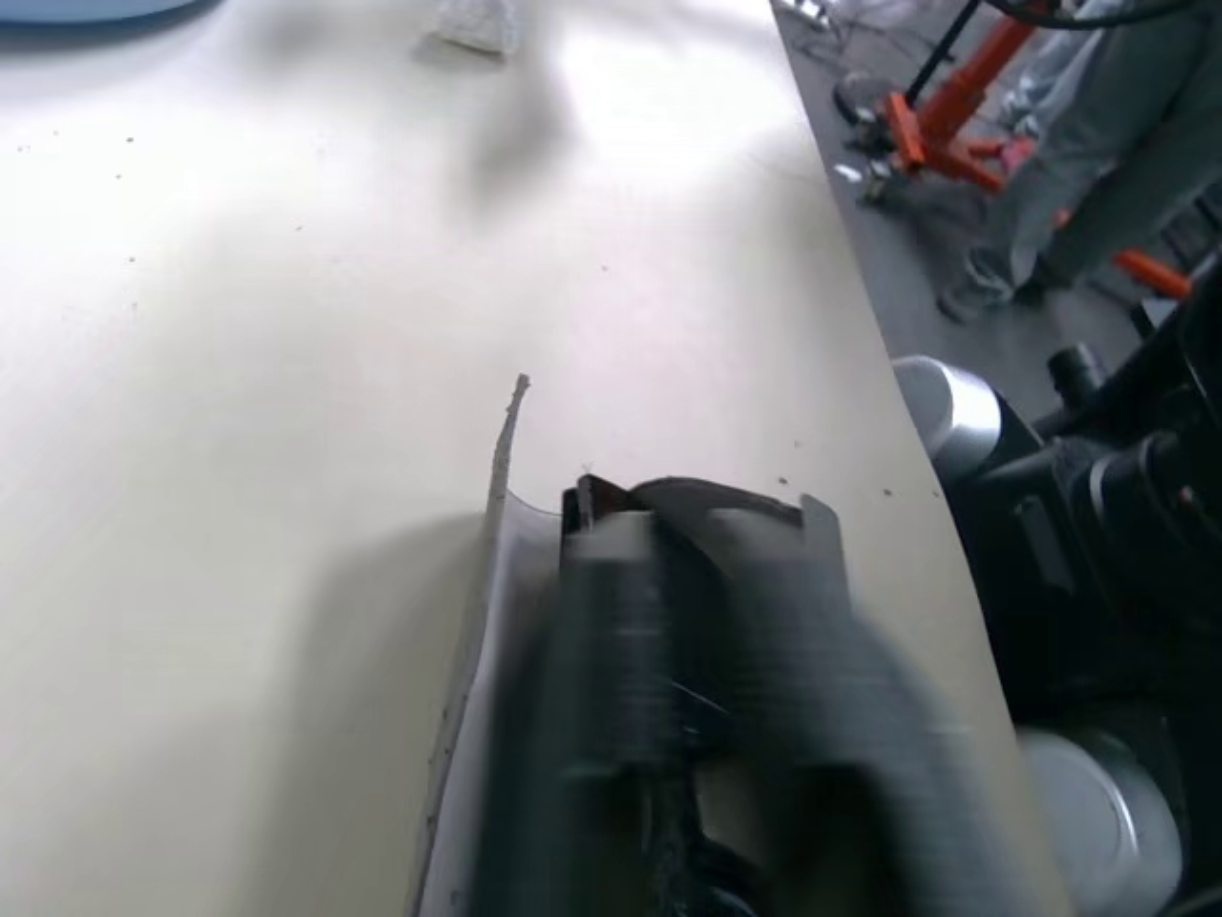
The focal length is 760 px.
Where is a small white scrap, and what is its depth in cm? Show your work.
Location: (485, 37)
Edge pixels: (436, 27), (518, 27)
Size in pixels = 518 − 436 = 82 px
Physical size ≈ 3.2 cm
Depth = focal length × physical size ÷ size in pixels = 760 × 3.2 ÷ 82 = 29.7 cm
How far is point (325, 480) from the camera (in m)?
0.17
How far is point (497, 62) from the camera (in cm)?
29.4
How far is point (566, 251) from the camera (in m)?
0.24
